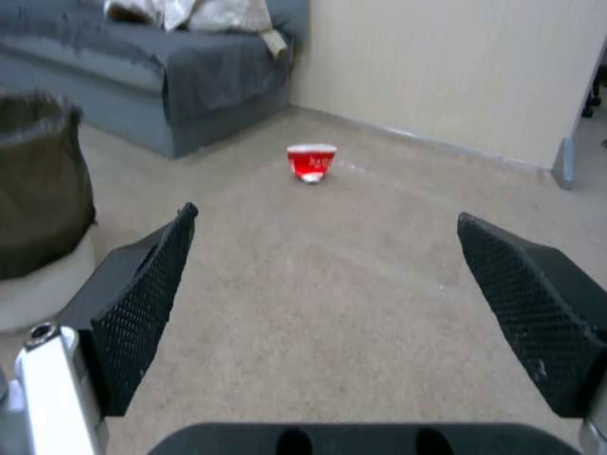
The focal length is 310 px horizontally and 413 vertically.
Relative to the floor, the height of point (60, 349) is 34.3 cm.
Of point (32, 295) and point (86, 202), point (32, 295) is lower.
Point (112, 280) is 34.0 cm above the floor.
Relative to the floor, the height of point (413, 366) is 0.0 cm.
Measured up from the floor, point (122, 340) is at 33.6 cm.
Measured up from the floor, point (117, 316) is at 34.1 cm.
